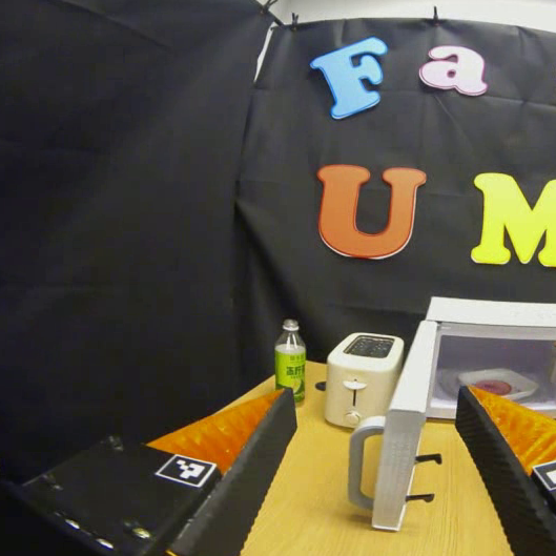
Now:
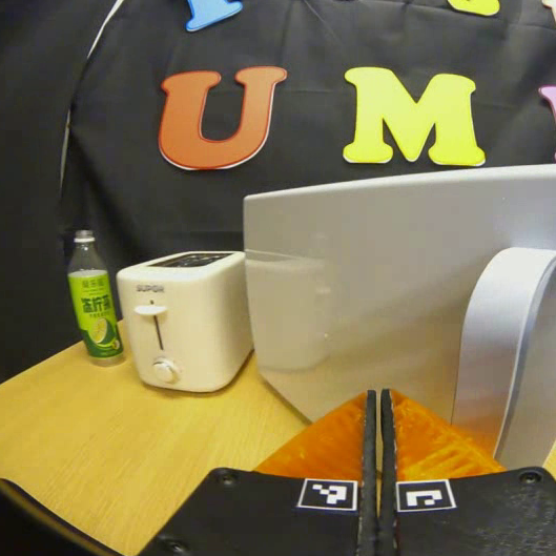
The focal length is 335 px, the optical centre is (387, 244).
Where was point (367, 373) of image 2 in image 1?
hidden
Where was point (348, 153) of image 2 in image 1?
[475, 255]
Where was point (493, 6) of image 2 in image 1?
out of view
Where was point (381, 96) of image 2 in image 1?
[503, 202]
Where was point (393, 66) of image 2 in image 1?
[514, 172]
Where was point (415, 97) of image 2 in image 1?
[531, 203]
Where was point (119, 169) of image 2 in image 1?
[282, 246]
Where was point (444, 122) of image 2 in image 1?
[553, 228]
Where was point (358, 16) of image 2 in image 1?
[484, 116]
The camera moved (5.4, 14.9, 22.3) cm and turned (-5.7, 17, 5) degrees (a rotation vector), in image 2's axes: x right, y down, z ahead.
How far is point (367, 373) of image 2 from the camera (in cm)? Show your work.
In image 1: hidden, so can't triangulate
Estimated depth ≈ 18.9 cm
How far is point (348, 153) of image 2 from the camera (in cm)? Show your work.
In image 1: (475, 255)
Lens distortion: too large to triangulate
Estimated depth ≈ 71.1 cm
